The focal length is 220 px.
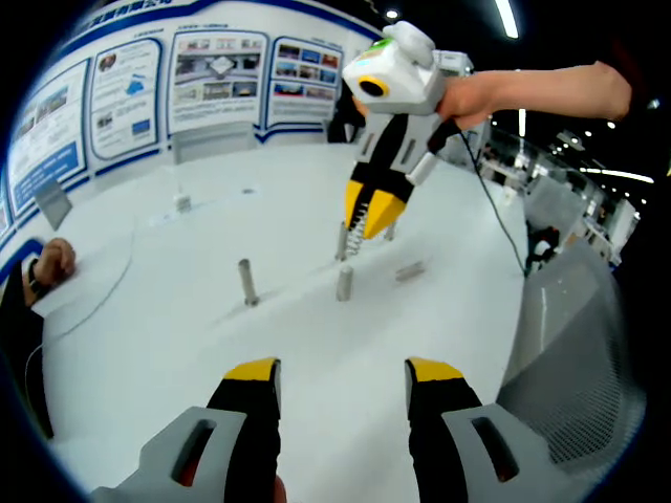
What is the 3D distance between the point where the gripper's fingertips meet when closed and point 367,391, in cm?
8.3

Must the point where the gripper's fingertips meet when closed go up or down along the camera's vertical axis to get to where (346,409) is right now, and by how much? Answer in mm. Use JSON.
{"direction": "down", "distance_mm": 68}

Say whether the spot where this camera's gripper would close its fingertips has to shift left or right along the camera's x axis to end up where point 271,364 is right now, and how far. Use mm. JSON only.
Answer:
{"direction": "left", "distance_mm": 37}

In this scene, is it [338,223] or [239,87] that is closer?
[338,223]

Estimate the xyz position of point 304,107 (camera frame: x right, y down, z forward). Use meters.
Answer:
(-0.393, -1.681, 2.078)

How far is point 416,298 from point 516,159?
20.098ft

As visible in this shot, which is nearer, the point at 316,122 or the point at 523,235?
the point at 523,235

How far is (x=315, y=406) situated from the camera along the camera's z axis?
154 mm

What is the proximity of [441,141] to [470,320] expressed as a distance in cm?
21.8

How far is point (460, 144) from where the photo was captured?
7.355 feet

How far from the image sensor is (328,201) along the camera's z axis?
48.7cm

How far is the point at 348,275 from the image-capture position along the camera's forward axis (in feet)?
0.90

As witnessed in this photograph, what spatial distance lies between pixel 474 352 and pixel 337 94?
2940 mm

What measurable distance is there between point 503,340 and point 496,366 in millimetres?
49

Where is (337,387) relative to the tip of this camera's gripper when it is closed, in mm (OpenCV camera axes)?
(-6, 55, 55)

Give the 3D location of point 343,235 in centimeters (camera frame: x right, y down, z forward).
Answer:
(0.5, -2.8, 29.3)

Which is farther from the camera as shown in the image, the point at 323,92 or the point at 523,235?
the point at 323,92

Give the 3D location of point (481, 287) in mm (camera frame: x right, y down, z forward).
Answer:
(229, 50, 304)

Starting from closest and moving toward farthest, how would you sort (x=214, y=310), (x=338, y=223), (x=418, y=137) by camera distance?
(x=418, y=137) < (x=214, y=310) < (x=338, y=223)

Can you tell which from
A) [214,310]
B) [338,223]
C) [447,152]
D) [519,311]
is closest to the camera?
[214,310]

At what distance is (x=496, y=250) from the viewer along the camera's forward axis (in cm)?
41.6

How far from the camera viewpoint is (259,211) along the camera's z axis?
415mm

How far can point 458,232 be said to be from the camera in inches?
18.08

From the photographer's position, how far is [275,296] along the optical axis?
247 millimetres

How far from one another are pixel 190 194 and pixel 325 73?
2.48 meters

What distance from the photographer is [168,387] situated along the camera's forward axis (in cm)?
13.1

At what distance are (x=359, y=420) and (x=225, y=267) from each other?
24.3 cm
